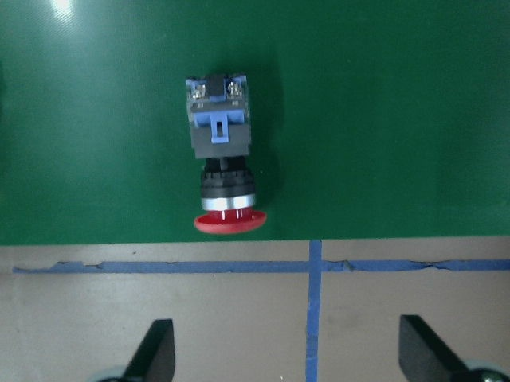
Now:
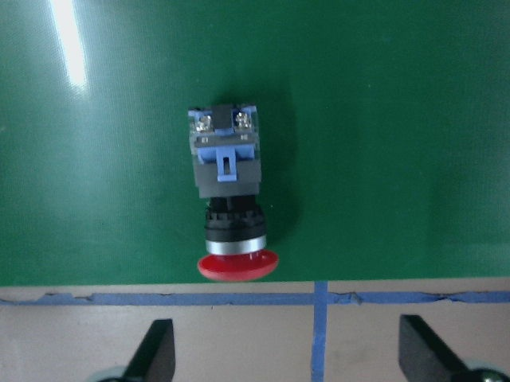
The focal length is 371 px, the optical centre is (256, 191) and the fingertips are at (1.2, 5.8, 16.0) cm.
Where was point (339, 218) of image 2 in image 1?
[328, 181]
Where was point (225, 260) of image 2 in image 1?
[218, 215]
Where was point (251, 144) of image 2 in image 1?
[241, 109]
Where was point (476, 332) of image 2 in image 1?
[460, 299]
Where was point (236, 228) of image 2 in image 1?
[228, 185]
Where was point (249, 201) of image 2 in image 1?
[239, 162]
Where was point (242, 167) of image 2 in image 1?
[233, 130]
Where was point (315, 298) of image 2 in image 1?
[310, 266]
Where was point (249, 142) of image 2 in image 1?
[239, 108]
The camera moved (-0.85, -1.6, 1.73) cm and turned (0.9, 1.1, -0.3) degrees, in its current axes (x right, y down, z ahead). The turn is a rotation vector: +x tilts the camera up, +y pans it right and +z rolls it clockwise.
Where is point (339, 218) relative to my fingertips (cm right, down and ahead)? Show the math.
In image 1: (328, 181)
Lens distortion: small
Corrected for the turn = (328, 181) rotated by (-0.9, -1.1, 0.3) degrees = (321, 187)
Shift in y = 187 - 218 = -31 px
Pixels from centre = 187 - 191 = -4 px
Depth = (focal length * move down - pixels from centre * move ahead) / shift = (371 * (-1.6) - (-4) * 1.73) / (-31) = (-593.6 - (-6.92)) / (-31) = -586.68 / (-31) = 18.9 cm
Right of the camera = (x - centre x) * depth / focal length = (339 - 256) * 18.9 / 371 = 4.2 cm
Down from the camera = (y - centre y) * depth / focal length = (218 - 191) * 18.9 / 371 = 1.4 cm
From the fingertips = (right, down, depth) - fingertips = (4.2, 1.4, 18.9) - (1.2, 5.8, 16.0) = (3.0, -4.4, 2.9) cm
Between the fingers? no
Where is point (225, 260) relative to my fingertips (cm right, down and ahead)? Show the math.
In image 1: (218, 215)
Lens distortion: small
Corrected for the turn = (218, 215) rotated by (-0.9, -1.1, 0.3) degrees = (211, 221)
Shift in y = 221 - 260 = -39 px
Pixels from centre = 221 - 191 = 30 px
Depth = (focal length * move down - pixels from centre * move ahead) / shift = (371 * (-1.6) - 30 * 1.73) / (-39) = (-593.6 - 51.9) / (-39) = -645.5 / (-39) = 16.6 cm
Right of the camera = (x - centre x) * depth / focal length = (225 - 256) * 16.6 / 371 = -1.4 cm
Down from the camera = (y - centre y) * depth / focal length = (260 - 191) * 16.6 / 371 = 3.1 cm
From the fingertips = (right, down, depth) - fingertips = (-1.4, 3.1, 16.6) - (1.2, 5.8, 16.0) = (-2.6, -2.7, 0.6) cm
Between the fingers? no
